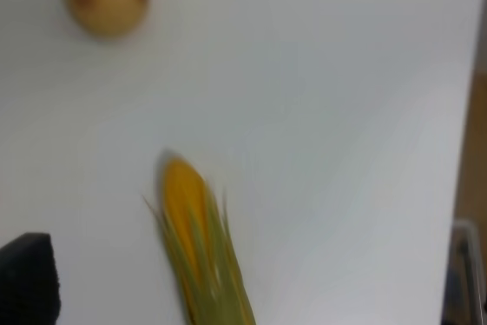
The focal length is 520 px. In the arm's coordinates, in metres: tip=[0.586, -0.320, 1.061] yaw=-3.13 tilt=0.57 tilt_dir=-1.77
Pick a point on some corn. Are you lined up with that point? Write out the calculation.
Corn: at (203, 260)
Spot straight below the gripper: (218, 242)
Gap right in the image ≈ -0.011 m
Gap up in the image ≈ -0.013 m
Image right, in the arm's axes = (cos(yaw), sin(yaw)) = (cos(-3.13), sin(-3.13)) = (-1.000, -0.012)
Image up, in the arm's axes = (-sin(yaw), cos(yaw)) = (0.012, -1.000)
Move = gap right · image right + gap up · image up = -0.011 · (-1.000, -0.012) + (-0.013) · (0.012, -1.000) = (0.011, 0.013) m
Goal = tip + move = (0.586, -0.320) + (0.011, 0.013) = (0.597, -0.307) m
Length of the move = √(0.011² + 0.013²) = 0.017 m
Lined up (within 0.02 m)? 0.017 < 0.02, so yes
